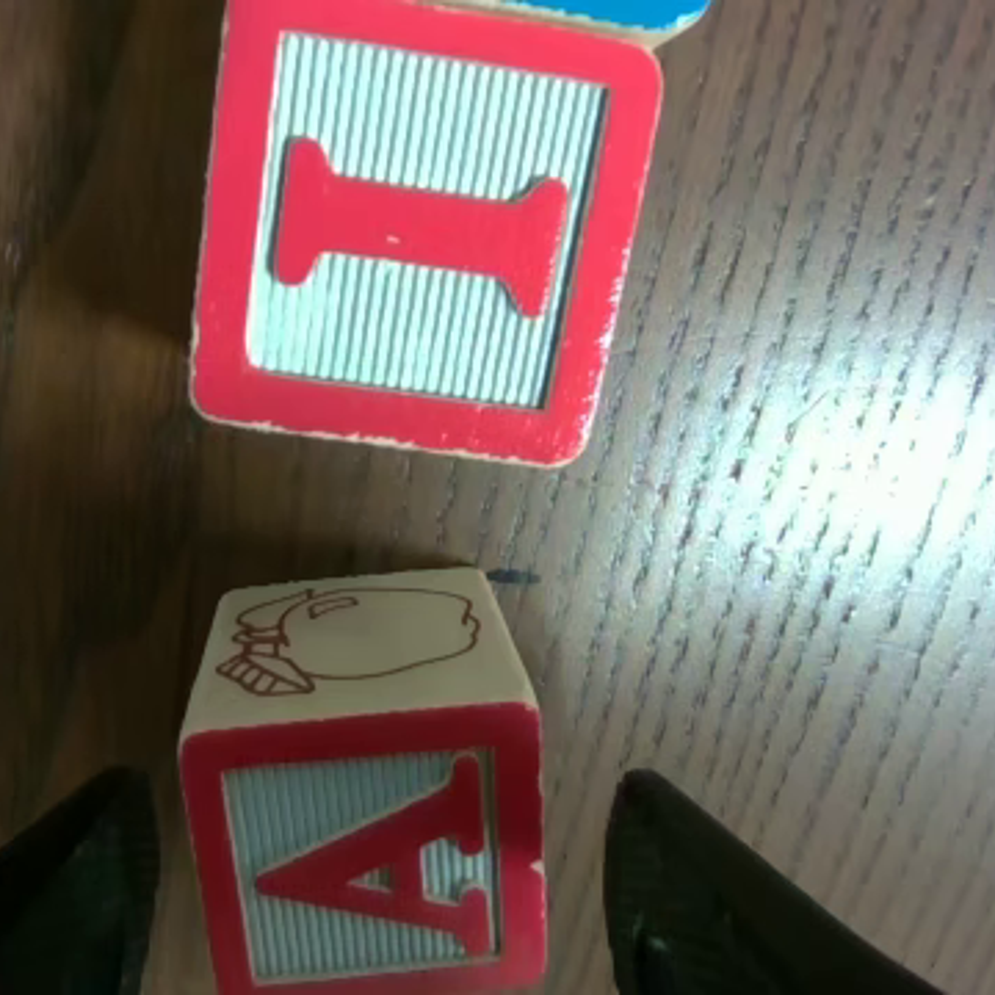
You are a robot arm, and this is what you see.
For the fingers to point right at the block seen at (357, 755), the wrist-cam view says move up.
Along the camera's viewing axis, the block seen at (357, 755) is 7.5 centimeters out.
